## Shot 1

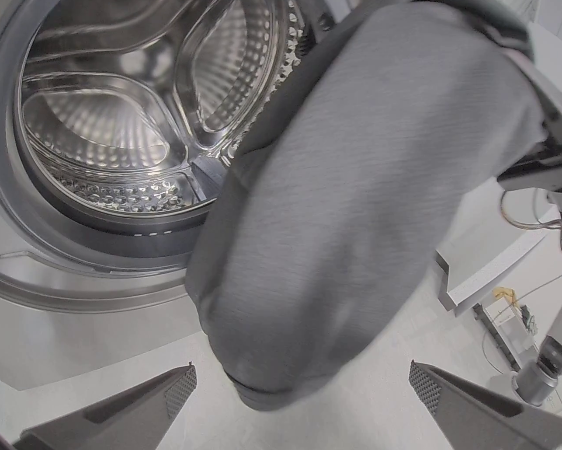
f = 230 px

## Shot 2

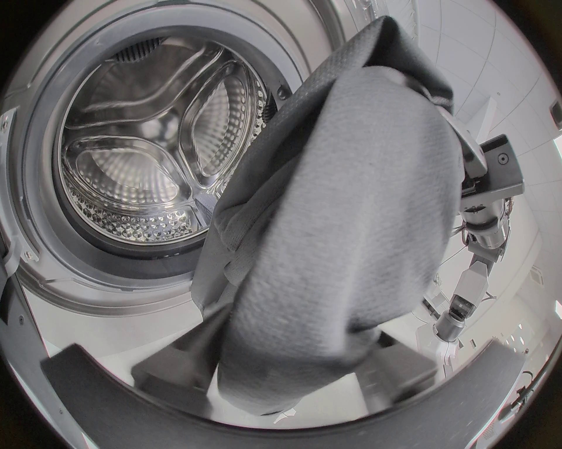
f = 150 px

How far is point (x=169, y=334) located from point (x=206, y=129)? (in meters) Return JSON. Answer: {"result_m": 0.565}
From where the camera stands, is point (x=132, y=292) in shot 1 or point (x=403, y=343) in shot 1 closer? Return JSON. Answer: {"result": "point (x=132, y=292) in shot 1"}
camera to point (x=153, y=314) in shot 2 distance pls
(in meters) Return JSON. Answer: {"result_m": 0.194}
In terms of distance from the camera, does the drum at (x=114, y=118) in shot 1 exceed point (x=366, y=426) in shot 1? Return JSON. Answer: {"result": false}
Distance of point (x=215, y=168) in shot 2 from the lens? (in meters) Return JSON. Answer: {"result_m": 0.446}
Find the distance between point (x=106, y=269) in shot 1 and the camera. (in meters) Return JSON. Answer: {"result_m": 0.191}
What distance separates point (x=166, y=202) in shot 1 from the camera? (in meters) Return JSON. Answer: {"result_m": 0.426}
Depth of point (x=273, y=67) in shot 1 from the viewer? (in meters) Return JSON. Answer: {"result_m": 0.433}
